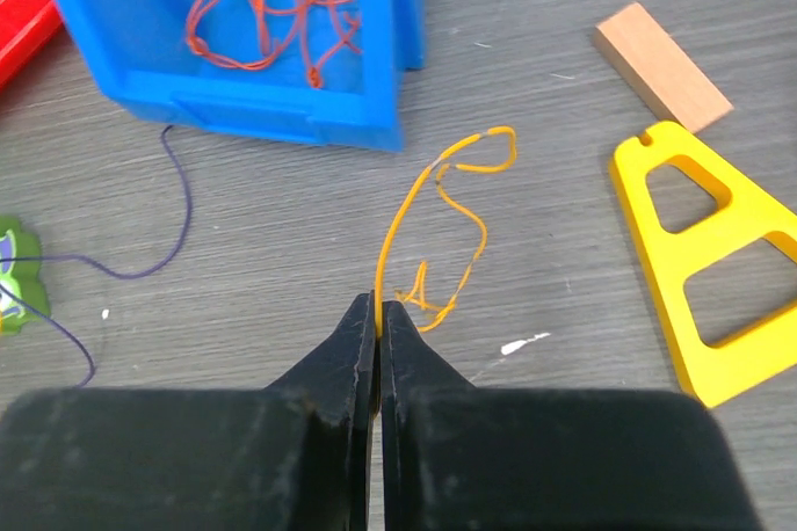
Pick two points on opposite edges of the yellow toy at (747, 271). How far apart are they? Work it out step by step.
Physical span ≈ 12.3 cm
Endpoints: (668, 121), (796, 364)
Span in the image = sqrt((796 - 668)^2 + (364 - 121)^2) = 275 px
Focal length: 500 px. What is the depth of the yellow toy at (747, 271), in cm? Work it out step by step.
Distance = focal length * physical span / span in the image = 500 * 12.3 / 275 = 22.4 cm
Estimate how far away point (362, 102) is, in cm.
22.6
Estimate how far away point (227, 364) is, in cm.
27.2
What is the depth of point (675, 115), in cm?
24.7
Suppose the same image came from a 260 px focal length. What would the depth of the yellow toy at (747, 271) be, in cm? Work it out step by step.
Distance = focal length * physical span / span in the image = 260 * 12.3 / 275 = 11.6 cm
